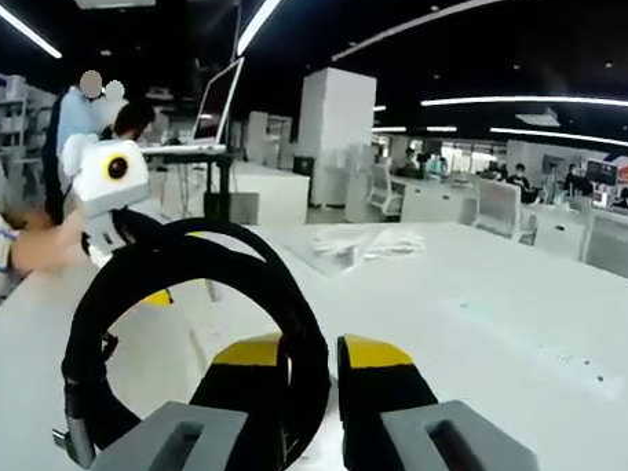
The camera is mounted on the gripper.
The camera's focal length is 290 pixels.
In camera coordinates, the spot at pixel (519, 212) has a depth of 1.825 m.
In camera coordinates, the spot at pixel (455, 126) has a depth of 4.770 m.
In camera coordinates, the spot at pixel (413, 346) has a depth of 0.284 m.
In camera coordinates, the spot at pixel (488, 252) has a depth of 0.671 m.
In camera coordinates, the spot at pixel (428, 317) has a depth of 0.347 m.
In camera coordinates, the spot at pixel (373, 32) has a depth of 3.197 m.
